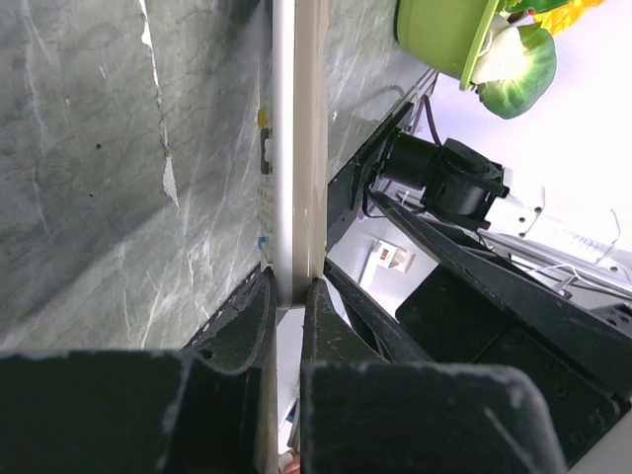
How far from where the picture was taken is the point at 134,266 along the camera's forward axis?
16.0 cm

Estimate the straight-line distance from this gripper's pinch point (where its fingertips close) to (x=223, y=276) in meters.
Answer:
0.105

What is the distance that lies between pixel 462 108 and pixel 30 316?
2.433ft

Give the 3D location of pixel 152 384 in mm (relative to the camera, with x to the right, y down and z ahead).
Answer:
(-14, 12, 32)

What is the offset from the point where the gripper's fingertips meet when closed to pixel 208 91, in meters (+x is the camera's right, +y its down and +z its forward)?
(-0.037, -0.078, 0.008)

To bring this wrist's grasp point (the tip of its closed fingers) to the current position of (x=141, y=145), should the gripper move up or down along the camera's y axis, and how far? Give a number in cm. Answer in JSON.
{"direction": "up", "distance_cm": 5.1}

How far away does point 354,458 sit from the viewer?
0.029 meters

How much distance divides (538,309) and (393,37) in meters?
0.300

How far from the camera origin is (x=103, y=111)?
0.116 metres

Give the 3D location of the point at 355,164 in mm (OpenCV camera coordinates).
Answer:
(44, -81, 418)

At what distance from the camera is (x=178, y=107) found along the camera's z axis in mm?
145

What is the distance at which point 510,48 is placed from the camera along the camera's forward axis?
32.1cm

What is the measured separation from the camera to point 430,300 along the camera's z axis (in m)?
0.209

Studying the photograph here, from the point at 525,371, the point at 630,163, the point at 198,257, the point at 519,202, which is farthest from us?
the point at 630,163

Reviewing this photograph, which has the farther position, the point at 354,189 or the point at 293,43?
the point at 354,189

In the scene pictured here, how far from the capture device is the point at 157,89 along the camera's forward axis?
13.2 cm

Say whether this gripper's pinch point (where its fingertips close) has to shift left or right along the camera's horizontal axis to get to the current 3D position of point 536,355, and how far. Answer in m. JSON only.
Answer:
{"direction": "right", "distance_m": 0.104}

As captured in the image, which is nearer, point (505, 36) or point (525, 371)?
point (525, 371)

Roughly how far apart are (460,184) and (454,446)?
0.447m

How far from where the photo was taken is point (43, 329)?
0.425ft

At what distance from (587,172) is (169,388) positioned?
822mm

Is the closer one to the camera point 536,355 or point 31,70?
point 31,70

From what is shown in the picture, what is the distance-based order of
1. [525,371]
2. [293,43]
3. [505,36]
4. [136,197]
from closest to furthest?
[293,43] < [136,197] < [525,371] < [505,36]

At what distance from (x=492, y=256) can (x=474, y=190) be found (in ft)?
0.894

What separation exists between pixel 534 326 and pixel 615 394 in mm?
36

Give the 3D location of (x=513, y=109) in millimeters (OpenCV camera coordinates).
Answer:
(238, -155, 457)

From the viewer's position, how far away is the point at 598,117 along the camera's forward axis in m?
0.616
